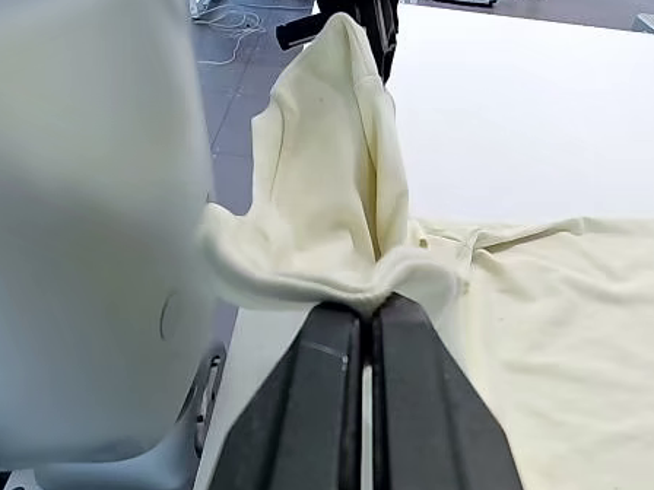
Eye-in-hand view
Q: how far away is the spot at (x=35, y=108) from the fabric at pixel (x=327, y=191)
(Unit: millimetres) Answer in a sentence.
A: Between the fabric at pixel (x=327, y=191) and the spot at (x=35, y=108), the distance is 75 millimetres.
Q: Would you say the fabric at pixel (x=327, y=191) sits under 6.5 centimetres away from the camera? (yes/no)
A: No
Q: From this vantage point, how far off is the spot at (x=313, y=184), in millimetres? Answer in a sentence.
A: Looking through the camera, the spot at (x=313, y=184) is about 143 millimetres away.
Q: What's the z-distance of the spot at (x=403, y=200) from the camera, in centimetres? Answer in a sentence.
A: From where the picture was taken, the spot at (x=403, y=200) is about 13.8 centimetres away.
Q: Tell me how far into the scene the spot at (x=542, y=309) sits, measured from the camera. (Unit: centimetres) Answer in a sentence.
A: The spot at (x=542, y=309) sits 28.6 centimetres from the camera.
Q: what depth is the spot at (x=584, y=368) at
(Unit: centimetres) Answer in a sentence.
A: In camera coordinates, the spot at (x=584, y=368) has a depth of 25.2 centimetres.
